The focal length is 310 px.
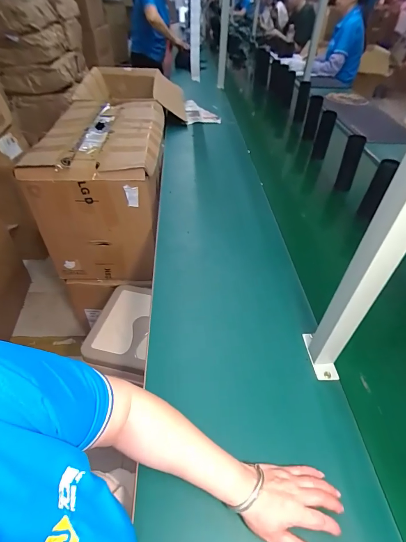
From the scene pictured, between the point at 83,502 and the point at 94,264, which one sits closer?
the point at 83,502

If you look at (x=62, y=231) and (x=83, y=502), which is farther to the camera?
(x=62, y=231)

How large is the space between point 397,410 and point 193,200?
78.8cm

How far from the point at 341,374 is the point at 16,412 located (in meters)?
0.516

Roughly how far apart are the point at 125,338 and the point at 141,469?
520 mm

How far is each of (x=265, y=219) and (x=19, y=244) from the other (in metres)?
1.482

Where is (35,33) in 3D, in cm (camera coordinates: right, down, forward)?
(-108.2, -152.2, 204.5)

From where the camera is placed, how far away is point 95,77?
6.103ft

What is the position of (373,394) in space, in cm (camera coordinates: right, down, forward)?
(30.6, 22.2, 54.4)

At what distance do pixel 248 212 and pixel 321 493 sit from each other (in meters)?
0.744

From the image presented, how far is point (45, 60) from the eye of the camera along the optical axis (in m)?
2.153

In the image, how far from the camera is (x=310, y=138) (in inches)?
58.21

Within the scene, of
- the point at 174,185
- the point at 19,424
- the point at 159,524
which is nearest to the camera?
the point at 19,424

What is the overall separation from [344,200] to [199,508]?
1.093 meters

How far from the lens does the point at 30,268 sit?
74.33 inches

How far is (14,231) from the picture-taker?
5.432ft

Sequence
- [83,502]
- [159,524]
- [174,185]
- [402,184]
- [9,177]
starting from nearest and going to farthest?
[83,502] < [402,184] < [159,524] < [174,185] < [9,177]

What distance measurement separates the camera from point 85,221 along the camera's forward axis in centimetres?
97.6

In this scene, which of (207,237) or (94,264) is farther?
(94,264)

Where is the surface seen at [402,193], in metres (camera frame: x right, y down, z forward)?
(0.215, -0.083, 0.337)

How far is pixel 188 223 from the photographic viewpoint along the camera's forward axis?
3.219 feet

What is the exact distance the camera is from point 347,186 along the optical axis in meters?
1.134

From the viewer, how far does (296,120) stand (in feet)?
5.625
